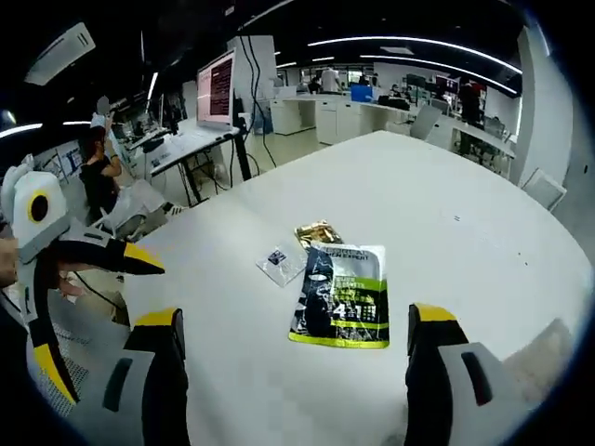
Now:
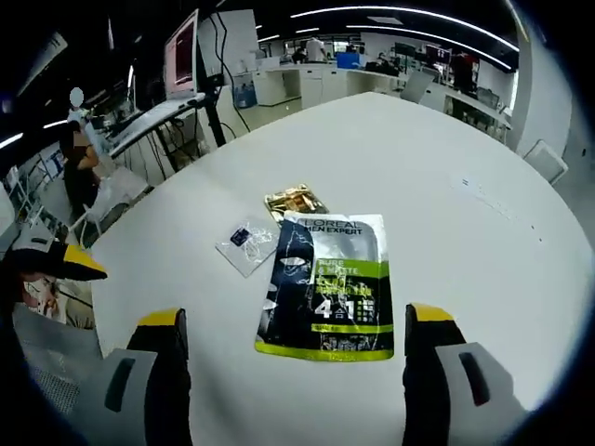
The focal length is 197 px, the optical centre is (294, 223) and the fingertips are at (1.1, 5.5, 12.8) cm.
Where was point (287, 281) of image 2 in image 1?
[313, 290]
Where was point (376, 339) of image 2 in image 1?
[377, 333]
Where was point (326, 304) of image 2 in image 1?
[342, 307]
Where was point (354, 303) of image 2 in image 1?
[361, 307]
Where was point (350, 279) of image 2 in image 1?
[359, 291]
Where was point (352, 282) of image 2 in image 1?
[360, 293]
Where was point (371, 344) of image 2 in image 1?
[373, 336]
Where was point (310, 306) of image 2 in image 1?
[330, 308]
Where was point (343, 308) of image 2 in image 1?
[353, 310]
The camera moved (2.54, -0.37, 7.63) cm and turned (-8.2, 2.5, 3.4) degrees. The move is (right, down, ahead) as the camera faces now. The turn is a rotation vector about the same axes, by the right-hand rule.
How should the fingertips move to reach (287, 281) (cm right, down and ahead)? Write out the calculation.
Same point in image 1: (313, 290)
Lens distortion: too large to triangulate
Depth ≈ 18.4 cm
Right of the camera = (x - centre x) × depth / focal length = (287 - 294) × 18.4 / 197 = -0.7 cm
Down from the camera = (y - centre y) × depth / focal length = (281 - 223) × 18.4 / 197 = 5.4 cm
From the fingertips = (right, down, depth) - fingertips = (-0.7, 5.4, 18.4) - (1.1, 5.5, 12.8) = (-1.8, -0.1, 5.6) cm
Between the fingers? no
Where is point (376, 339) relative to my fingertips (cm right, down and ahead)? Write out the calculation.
Same point in image 1: (377, 333)
Lens distortion: large, but it mostly cancels out here
Without the rotation = (377, 333) rotated by (8.2, -2.5, -3.4) degrees = (367, 293)
Parallax in y = 293 - 339 = -46 px
Pixels from centre = 293 - 223 = 70 px
Depth = (focal length × move down - pixels from centre × move ahead) / parallax = (197 × (-0.37) - 70 × 7.63) / (-46) = (-72.89 - 534.1) / (-46) = -606.99 / (-46) = 13.2 cm
Right of the camera ≈ 6.8 cm
Down from the camera ≈ 9.6 cm
From the fingertips = (right, down, depth) - fingertips = (6.8, 9.6, 13.2) - (1.1, 5.5, 12.8) = (5.7, 4.1, 0.4) cm
Between the fingers? no
